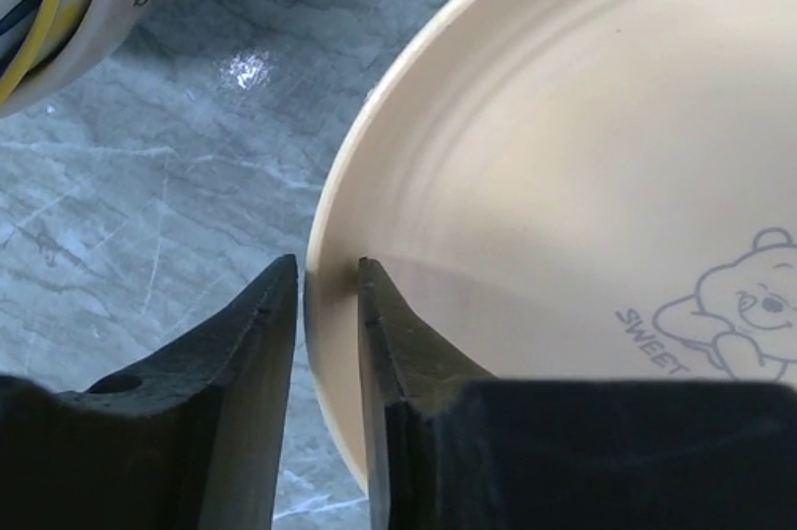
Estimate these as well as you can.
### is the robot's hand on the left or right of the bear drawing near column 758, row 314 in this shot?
left

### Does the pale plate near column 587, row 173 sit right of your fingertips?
Yes.

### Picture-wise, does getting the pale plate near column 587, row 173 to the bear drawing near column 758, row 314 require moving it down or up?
down

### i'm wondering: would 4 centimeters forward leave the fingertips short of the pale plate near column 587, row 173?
No.

